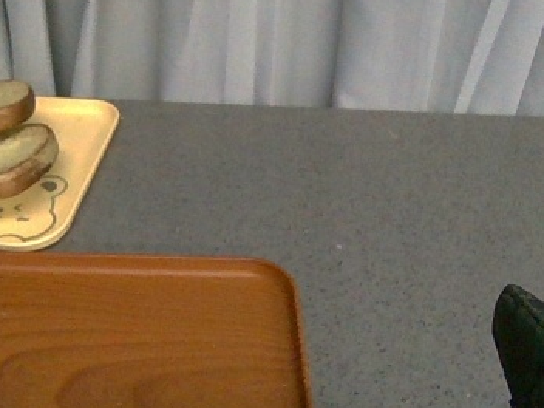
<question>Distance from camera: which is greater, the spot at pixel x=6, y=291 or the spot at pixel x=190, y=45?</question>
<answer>The spot at pixel x=190, y=45.</answer>
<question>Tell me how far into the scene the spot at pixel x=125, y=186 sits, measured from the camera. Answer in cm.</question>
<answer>53.0 centimetres.</answer>
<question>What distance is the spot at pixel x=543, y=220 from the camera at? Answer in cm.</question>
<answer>53.1 centimetres.</answer>
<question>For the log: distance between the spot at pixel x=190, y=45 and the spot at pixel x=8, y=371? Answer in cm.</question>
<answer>36.4 centimetres.</answer>
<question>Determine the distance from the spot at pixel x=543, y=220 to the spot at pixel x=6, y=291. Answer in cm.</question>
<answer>42.3 centimetres.</answer>
